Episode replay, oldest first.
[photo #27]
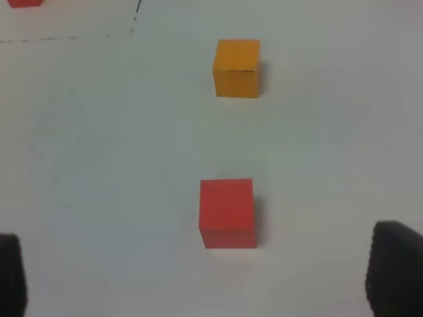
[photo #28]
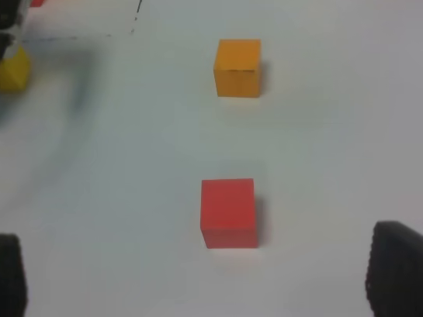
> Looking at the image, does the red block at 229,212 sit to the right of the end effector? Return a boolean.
true
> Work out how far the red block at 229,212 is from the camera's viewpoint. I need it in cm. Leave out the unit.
34.9
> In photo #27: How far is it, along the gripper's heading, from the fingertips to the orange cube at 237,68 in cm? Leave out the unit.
32.5
